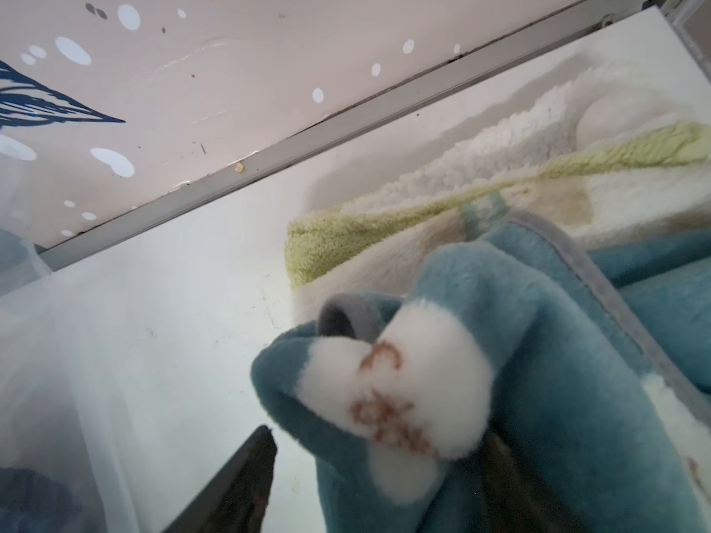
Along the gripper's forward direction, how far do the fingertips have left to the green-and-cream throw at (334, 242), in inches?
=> Around 4.0 inches
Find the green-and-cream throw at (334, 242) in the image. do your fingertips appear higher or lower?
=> Lower
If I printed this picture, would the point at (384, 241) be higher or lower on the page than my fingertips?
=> Higher
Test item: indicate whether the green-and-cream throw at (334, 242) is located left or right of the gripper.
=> Left
